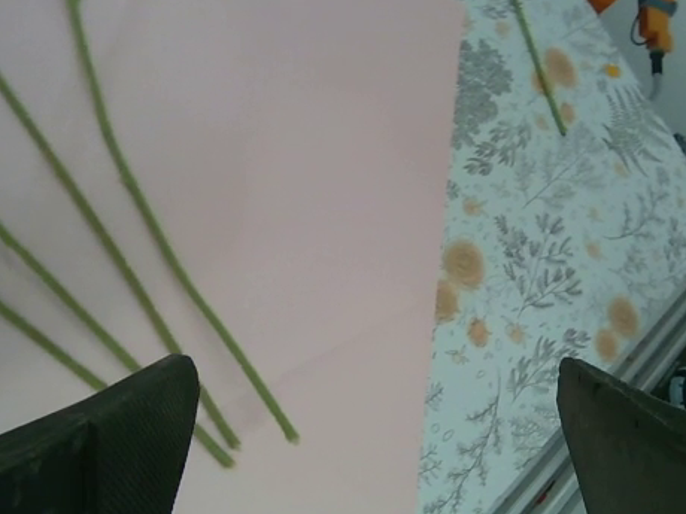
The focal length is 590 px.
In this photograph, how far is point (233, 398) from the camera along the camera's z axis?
0.340 meters

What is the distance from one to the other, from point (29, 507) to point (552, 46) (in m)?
0.643

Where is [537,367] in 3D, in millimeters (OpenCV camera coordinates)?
(155, 88, 453)

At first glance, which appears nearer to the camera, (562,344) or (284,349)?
(284,349)

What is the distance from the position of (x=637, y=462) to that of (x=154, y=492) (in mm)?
95

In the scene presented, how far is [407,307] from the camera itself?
41.6cm

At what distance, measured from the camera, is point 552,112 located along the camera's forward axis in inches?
22.52

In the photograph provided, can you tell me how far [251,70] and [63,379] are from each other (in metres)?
0.243

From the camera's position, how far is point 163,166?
0.370 metres

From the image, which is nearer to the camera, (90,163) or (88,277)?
(88,277)

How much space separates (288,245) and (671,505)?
0.320 meters

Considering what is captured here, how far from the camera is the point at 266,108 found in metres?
0.420

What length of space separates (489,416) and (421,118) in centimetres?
24.5

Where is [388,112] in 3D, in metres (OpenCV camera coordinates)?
(0.037, -0.115, 0.472)

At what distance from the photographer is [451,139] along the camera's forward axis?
1.622 feet

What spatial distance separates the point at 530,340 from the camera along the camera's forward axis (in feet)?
1.503

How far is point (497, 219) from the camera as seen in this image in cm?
48.7

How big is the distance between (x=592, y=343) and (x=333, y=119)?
28.8 centimetres

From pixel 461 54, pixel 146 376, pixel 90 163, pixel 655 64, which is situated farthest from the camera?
pixel 655 64

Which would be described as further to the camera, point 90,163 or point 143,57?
point 143,57

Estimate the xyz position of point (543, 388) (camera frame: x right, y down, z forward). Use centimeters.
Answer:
(15.9, 10.4, 44.8)

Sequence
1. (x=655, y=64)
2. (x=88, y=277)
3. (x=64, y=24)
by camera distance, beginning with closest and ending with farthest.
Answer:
(x=88, y=277) < (x=64, y=24) < (x=655, y=64)

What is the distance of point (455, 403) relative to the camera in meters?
0.407
